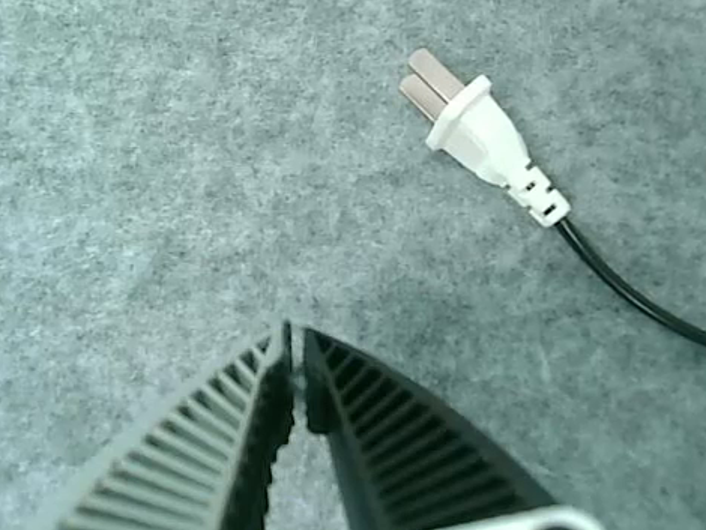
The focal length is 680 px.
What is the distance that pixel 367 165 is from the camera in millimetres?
196

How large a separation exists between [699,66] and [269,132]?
128 mm

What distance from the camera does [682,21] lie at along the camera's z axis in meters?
0.200

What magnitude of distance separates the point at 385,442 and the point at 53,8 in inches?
6.86

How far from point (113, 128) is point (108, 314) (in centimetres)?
5.4

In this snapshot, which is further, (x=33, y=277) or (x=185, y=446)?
(x=33, y=277)

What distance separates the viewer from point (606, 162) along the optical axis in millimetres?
197

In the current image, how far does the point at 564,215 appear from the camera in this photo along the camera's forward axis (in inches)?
7.45

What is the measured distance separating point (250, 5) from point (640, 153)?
0.402 ft

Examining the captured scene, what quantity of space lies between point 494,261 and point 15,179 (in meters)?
0.139

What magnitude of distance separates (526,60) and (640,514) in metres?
0.129

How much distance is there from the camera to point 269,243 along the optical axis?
0.635 feet

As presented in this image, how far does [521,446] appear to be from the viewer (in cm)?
18.6

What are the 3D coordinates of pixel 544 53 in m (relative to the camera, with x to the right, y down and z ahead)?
(0.057, -0.063, 0.200)

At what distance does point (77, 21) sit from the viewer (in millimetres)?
202

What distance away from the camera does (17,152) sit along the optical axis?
19.7cm

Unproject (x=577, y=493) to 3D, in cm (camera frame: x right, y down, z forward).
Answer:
(5.9, 6.0, 18.5)

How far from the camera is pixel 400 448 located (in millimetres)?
97

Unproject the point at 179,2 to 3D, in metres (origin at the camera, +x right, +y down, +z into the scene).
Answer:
(-0.052, -0.079, 0.201)
